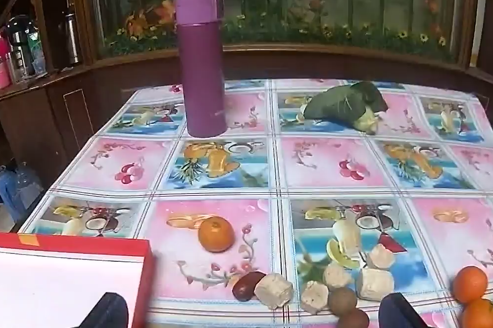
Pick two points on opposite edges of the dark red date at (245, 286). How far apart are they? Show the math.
Physical size ≈ 2.6 cm
Edges: (238, 300), (255, 271)
Apparent size = √((255 − 238)² + (300 − 271)²) = 34 px
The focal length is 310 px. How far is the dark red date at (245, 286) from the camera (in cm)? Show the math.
Distance = focal length × physical size / apparent size = 310 × 2.6 / 34 = 23.7 cm
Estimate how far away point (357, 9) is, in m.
1.108
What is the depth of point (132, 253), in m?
0.253
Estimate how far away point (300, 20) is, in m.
1.151
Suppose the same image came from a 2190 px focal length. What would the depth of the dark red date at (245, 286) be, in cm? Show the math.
Distance = focal length × physical size / apparent size = 2190 × 2.6 / 34 = 167.5 cm
